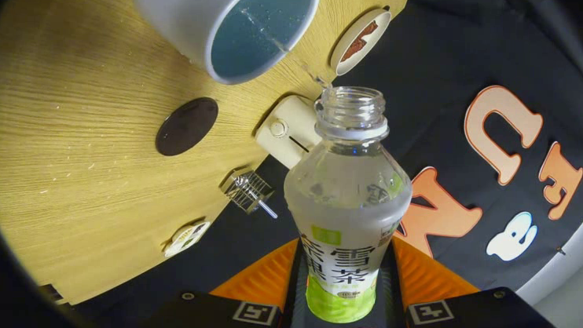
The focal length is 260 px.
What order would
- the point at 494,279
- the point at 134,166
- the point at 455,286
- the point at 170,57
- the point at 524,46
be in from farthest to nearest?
the point at 494,279
the point at 524,46
the point at 134,166
the point at 170,57
the point at 455,286

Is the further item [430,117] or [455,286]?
[430,117]

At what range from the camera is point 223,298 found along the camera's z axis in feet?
0.28

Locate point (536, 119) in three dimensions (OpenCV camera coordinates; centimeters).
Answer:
(84.0, -14.8, 58.2)

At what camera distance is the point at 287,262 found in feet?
0.41

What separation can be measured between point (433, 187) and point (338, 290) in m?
0.68

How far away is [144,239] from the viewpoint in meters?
0.46

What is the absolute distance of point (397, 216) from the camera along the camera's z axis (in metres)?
0.09

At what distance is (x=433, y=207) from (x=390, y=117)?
0.35 m

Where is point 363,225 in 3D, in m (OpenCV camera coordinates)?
(0.026, 0.027, 0.092)

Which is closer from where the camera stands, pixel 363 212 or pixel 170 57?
pixel 363 212

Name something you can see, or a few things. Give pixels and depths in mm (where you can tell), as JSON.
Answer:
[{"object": "clear plastic bottle", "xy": [347, 191]}, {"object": "white tag", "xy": [185, 237], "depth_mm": 613}, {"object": "wooden table", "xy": [72, 98]}, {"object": "dark round coaster", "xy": [187, 127], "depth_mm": 313}, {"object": "white mug", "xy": [213, 0], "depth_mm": 80}]

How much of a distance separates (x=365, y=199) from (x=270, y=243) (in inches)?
31.45

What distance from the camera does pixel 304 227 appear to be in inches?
4.24

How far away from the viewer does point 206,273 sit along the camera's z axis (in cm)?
90.1

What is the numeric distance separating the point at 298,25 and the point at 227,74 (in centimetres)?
5.1

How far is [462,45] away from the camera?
60.6 cm

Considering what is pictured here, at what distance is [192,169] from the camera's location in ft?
1.44
